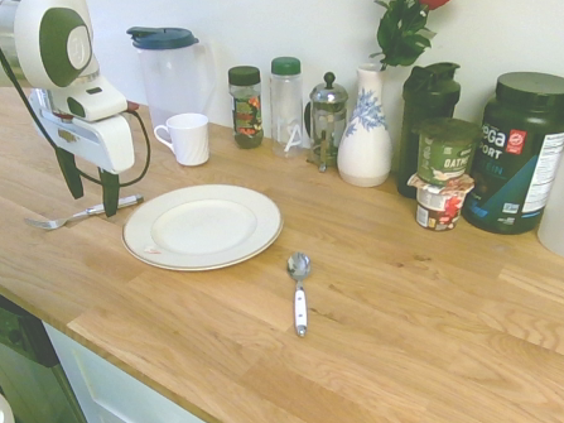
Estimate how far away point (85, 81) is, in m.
0.674
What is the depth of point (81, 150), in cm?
73.4
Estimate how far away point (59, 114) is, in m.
0.701
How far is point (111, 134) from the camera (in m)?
0.682
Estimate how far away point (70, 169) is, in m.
0.805
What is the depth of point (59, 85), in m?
0.592
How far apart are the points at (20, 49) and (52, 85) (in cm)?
5.0
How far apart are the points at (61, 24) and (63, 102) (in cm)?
12.9
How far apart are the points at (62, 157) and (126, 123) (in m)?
0.166
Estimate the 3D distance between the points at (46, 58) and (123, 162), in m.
0.177
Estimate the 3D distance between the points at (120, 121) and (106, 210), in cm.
15.8
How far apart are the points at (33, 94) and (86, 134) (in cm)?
11.8
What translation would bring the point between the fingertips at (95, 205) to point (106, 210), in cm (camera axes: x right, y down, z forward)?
3.3, 1.3, -3.6
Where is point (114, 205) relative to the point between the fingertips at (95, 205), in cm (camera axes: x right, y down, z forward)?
4.4, 0.5, -3.3
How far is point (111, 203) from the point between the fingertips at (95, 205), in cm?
5.7
